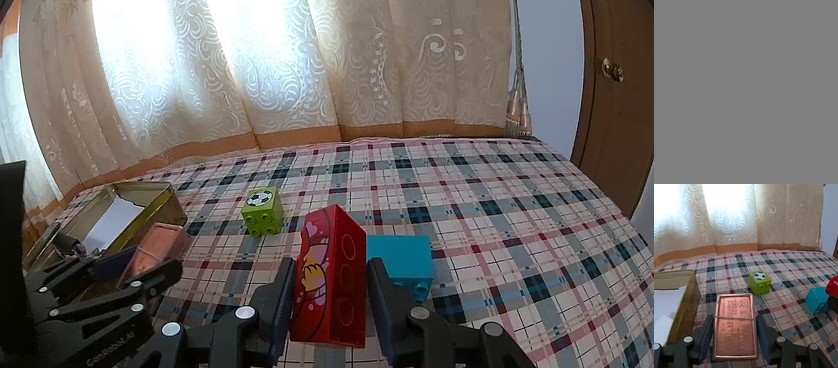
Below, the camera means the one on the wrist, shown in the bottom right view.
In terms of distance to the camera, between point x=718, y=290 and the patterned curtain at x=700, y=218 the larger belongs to the patterned curtain at x=700, y=218.
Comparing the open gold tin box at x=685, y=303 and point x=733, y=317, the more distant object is the open gold tin box at x=685, y=303.
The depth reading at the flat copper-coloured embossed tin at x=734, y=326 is 9.9 centimetres.
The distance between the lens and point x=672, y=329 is 9.2 centimetres.
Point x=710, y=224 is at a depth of 30.4 centimetres.
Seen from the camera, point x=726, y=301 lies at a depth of 12.1 centimetres.
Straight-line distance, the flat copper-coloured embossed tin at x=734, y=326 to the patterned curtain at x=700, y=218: 30.3 centimetres.
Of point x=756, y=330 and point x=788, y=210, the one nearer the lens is point x=756, y=330.
